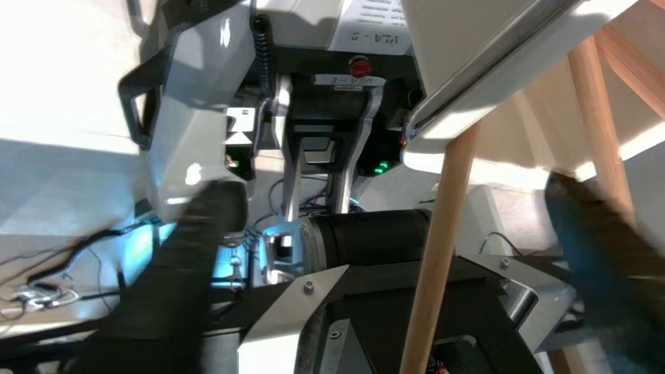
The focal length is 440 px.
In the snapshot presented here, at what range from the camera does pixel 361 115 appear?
0.726 metres

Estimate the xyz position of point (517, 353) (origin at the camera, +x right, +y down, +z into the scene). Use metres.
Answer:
(0.166, 0.150, 0.380)

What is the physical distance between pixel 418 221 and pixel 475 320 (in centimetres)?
14.8

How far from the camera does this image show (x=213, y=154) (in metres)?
0.688

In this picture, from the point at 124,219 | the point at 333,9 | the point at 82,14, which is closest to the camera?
the point at 333,9

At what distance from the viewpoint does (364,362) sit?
1.194ft

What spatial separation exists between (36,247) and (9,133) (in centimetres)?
60.9

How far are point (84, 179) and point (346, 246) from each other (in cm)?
92.8

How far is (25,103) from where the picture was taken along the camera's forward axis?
88.4 cm

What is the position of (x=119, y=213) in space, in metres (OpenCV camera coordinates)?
(-0.630, 0.081, 1.309)

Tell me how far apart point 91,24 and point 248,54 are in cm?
41.2

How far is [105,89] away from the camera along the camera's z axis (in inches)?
34.91

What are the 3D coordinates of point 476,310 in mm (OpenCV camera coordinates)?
(138, 119, 411)

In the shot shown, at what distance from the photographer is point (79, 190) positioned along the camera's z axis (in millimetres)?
1173

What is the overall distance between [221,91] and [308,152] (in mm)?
232

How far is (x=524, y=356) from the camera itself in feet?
1.236

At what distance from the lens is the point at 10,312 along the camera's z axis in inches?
65.16

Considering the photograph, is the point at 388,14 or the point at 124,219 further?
the point at 124,219

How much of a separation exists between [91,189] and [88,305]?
2.767ft

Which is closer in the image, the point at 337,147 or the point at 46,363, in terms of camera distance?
the point at 46,363

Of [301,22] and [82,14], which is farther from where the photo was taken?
[82,14]

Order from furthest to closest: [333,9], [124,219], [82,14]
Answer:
[124,219] > [82,14] > [333,9]

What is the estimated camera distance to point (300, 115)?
0.711 m
